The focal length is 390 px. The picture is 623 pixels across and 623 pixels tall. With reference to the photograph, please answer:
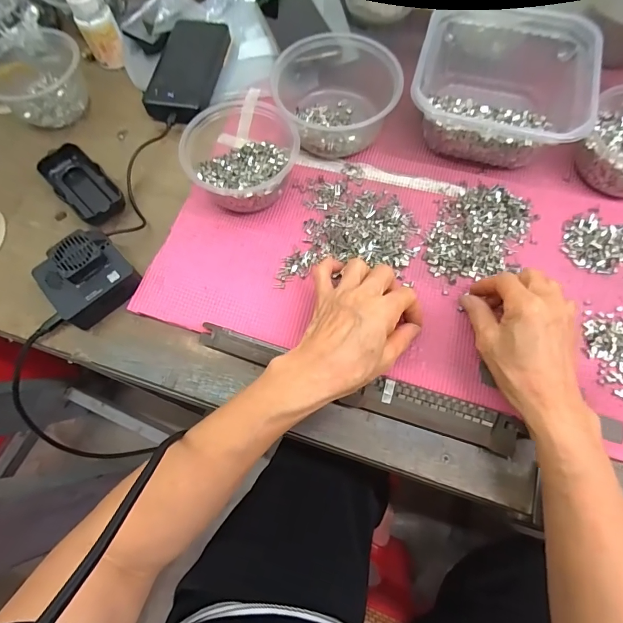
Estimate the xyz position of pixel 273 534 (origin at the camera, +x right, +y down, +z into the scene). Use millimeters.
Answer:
(-49, 292, 517)

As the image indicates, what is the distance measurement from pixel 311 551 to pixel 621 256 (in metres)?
0.496

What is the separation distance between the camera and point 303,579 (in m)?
0.502

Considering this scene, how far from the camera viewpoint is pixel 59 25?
21.22 inches

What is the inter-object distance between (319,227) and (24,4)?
0.511m

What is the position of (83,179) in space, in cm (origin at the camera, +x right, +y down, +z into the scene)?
(-27.0, -15.6, 46.7)

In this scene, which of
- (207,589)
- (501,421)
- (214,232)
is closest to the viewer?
(501,421)

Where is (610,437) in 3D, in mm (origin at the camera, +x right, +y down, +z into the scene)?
(252, 106, 333)

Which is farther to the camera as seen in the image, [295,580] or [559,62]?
[295,580]

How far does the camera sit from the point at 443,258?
39.6 centimetres

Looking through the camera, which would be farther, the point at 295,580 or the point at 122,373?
the point at 295,580

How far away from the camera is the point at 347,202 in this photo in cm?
42.5

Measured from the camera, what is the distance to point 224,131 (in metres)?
0.465

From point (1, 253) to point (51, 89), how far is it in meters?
0.220

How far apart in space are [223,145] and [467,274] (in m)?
0.312

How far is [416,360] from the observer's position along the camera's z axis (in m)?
0.364

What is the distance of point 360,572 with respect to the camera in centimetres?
51.6

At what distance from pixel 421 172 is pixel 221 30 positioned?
0.327 m

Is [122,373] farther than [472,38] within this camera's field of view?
No

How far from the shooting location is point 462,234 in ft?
1.326

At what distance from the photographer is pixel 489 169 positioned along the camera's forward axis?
1.431ft

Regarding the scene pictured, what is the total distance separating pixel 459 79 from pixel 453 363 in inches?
14.10

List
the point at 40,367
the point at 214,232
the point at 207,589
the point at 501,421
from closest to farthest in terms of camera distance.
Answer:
the point at 501,421 → the point at 214,232 → the point at 207,589 → the point at 40,367
